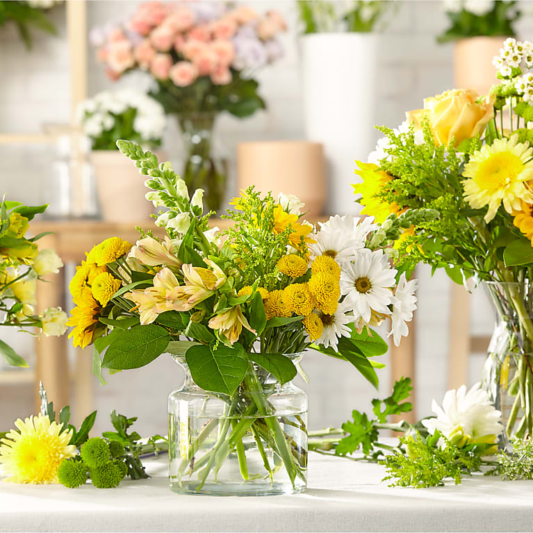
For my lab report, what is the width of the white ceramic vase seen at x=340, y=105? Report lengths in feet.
0.4ft.

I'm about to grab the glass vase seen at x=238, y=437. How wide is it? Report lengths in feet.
0.5ft.

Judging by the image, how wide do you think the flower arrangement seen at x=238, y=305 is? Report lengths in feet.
1.2ft.

